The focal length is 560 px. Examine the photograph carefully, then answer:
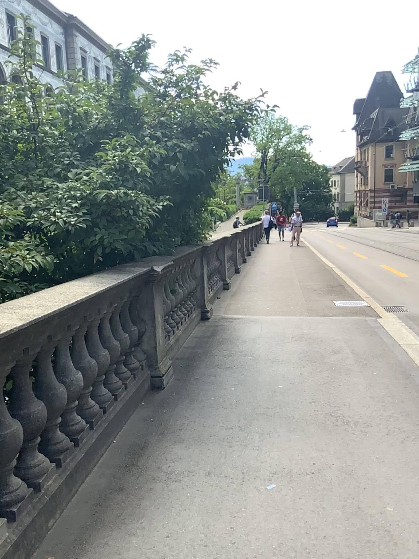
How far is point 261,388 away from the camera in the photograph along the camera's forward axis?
4520mm

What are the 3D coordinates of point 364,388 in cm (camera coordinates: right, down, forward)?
(122, 86, 439)

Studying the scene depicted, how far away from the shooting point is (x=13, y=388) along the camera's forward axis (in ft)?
7.89

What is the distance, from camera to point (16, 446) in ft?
7.88

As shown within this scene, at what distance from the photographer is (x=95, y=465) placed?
125 inches

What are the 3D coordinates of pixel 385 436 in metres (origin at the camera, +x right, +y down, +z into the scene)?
(1.11, 1.00, 3.54)

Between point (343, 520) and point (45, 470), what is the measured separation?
1440 mm

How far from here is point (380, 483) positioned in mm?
2963

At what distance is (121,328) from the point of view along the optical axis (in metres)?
4.06

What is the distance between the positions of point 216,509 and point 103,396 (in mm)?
1256

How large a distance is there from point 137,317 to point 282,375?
1.35 m

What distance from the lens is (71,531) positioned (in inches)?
99.5

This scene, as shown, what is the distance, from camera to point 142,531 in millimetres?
2523

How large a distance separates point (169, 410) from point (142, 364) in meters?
0.57

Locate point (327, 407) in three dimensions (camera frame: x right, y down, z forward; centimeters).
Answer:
(85, 93, 405)

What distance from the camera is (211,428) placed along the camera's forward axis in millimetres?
3729
